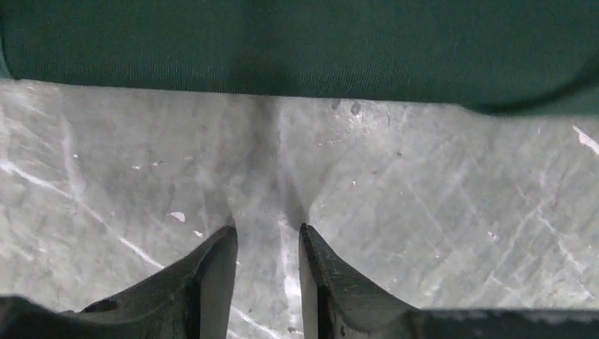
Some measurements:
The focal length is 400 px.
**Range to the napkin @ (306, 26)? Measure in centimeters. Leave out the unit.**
11.5

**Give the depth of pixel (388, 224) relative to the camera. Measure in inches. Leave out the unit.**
6.2

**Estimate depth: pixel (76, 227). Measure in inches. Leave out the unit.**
5.5

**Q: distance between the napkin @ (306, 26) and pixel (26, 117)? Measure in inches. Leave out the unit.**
3.5

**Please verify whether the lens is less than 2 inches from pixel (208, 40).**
no

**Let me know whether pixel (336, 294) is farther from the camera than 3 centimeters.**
yes

